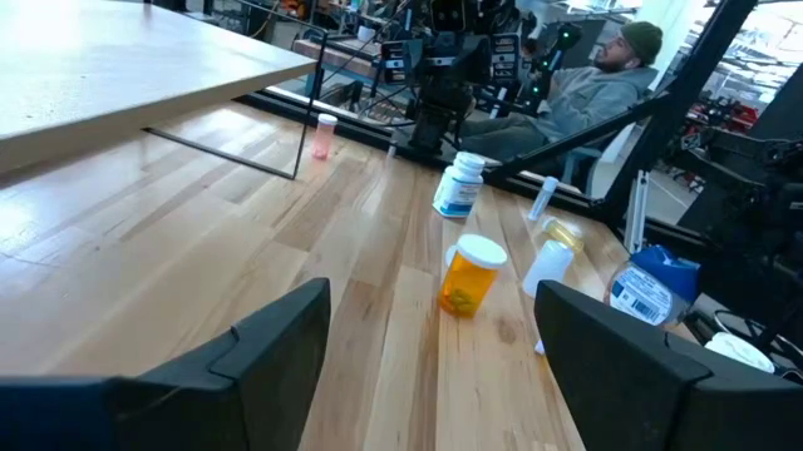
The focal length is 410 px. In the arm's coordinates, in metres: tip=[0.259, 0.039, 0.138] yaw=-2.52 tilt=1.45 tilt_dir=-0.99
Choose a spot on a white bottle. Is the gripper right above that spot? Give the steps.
White bottle: pixel (461, 181)
Spot straight below the gripper: below the image
Error right in the image ≈ 0.097 m
Error up in the image ≈ 0.422 m
Image right, in the arm's axes = (cos(yaw), sin(yaw)) = (cos(-2.52), sin(-2.52)) = (-0.813, -0.582)
Image up, in the arm's axes = (-sin(yaw), cos(yaw)) = (0.582, -0.813)
Move = error right × image right + error up × image up = 0.097 × (-0.813, -0.582) + 0.422 × (0.582, -0.813) = (0.167, -0.400) m
Target = tip + move = (0.259, 0.039) + (0.167, -0.400) = (0.426, -0.361) m
Length of the move = √(0.167² + (-0.400)²) = 0.433 m
Lined up (within 0.02 m)? 0.433 ≥ 0.02, so no
